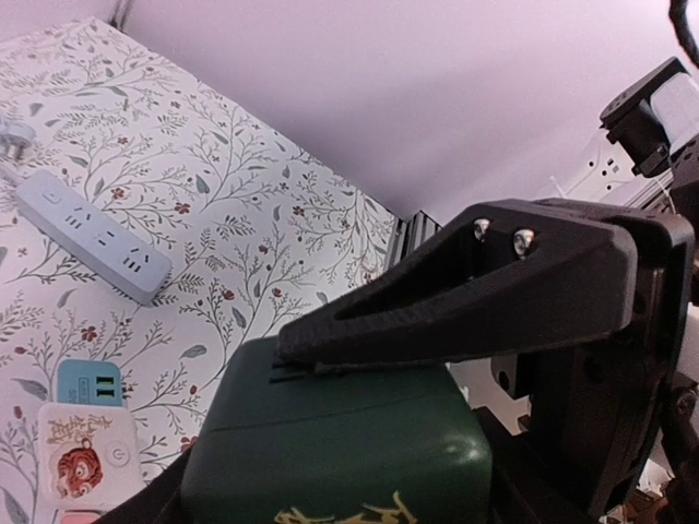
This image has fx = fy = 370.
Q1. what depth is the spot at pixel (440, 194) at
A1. The depth is 665 millimeters.

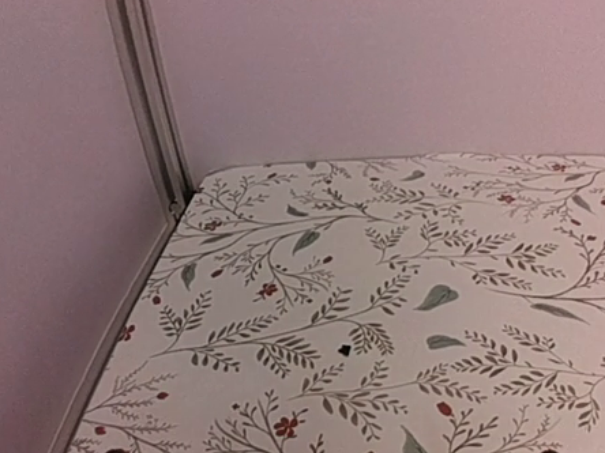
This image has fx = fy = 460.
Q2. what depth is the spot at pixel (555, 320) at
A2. The depth is 263 millimeters.

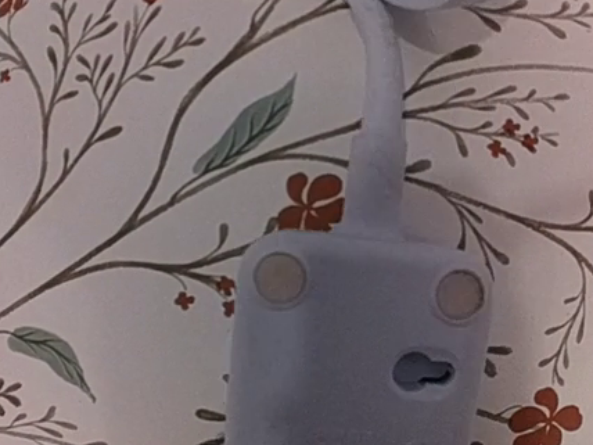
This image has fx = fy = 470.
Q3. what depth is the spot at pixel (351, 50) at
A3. The depth is 102 millimeters.

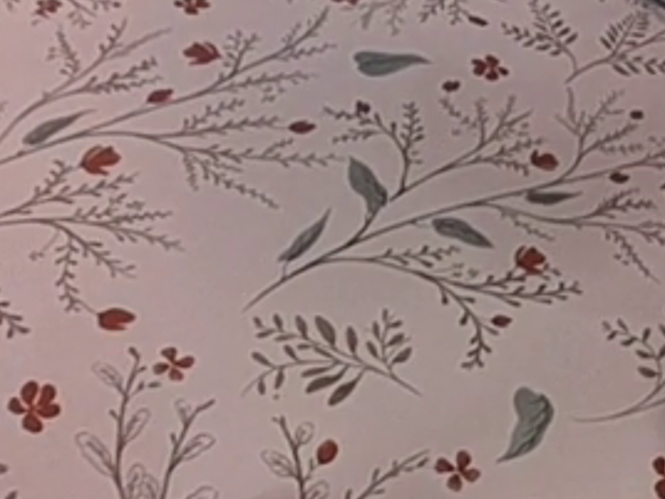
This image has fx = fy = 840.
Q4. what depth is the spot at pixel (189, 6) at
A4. The depth is 386 millimeters.

